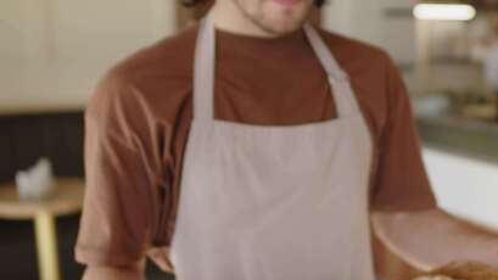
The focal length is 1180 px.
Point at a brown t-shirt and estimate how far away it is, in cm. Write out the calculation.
Pixel: (241, 94)
Endpoints: (85, 160), (404, 89)
Span in the image = √((404 - 85)² + (160 - 89)²) = 327 px
Actual span ≈ 47.8 cm
Depth = focal length × actual span / span in the image = 1180 × 47.8 / 327 = 172.5 cm
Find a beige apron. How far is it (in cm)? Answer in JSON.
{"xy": [269, 206], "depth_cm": 176.0}
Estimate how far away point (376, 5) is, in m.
4.04
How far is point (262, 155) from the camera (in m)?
1.74
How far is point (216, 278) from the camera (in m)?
1.77
